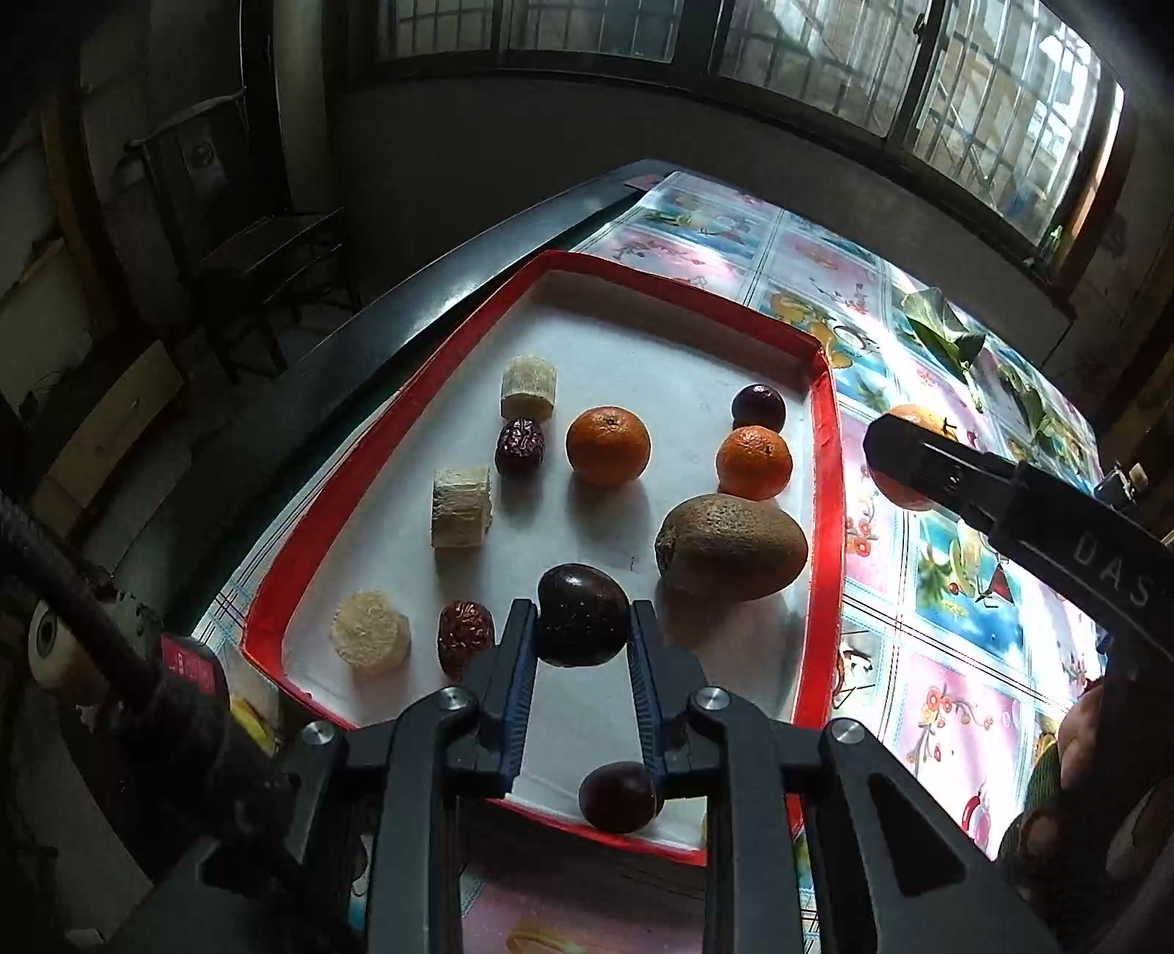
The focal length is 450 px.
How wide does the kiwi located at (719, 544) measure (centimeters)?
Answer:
I'd estimate 3.6 cm.
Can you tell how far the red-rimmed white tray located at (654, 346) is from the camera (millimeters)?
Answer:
The camera is 266 mm from the red-rimmed white tray located at (654, 346).
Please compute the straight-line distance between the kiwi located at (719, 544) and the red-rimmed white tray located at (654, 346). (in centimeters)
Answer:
Around 16.1 cm.
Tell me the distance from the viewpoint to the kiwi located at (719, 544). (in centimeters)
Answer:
14.7 cm, roughly.
